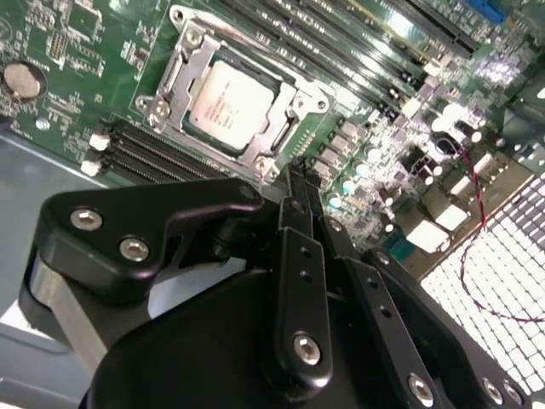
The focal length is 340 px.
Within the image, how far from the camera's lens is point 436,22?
0.173m

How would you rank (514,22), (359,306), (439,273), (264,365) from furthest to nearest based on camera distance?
(439,273) → (514,22) → (359,306) → (264,365)

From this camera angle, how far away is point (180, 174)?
23.0 centimetres

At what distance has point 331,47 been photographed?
0.186 m

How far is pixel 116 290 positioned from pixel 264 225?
55 mm

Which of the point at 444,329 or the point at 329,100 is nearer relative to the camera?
the point at 444,329

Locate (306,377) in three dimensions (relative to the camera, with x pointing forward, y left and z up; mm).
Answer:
(59, -6, -31)

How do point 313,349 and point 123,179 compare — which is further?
point 123,179

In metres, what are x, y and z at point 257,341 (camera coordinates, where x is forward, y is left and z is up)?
(0.069, 0.003, -0.029)

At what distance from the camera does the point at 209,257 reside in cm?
10.7

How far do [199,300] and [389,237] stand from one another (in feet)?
0.682

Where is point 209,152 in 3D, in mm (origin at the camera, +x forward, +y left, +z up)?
(221, 40, 33)

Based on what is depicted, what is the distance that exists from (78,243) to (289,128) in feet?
0.533

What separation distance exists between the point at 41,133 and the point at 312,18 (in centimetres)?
18.6

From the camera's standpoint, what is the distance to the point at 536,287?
0.525ft

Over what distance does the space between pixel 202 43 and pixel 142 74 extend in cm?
4.3

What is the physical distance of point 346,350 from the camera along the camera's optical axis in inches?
3.02

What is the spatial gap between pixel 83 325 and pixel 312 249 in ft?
0.194

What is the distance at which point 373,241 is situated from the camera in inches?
10.03

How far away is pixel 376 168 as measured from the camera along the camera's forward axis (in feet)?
0.737

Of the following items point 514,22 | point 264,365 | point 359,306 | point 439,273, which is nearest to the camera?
point 264,365

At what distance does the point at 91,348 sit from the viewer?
63mm

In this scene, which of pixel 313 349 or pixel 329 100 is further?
pixel 329 100
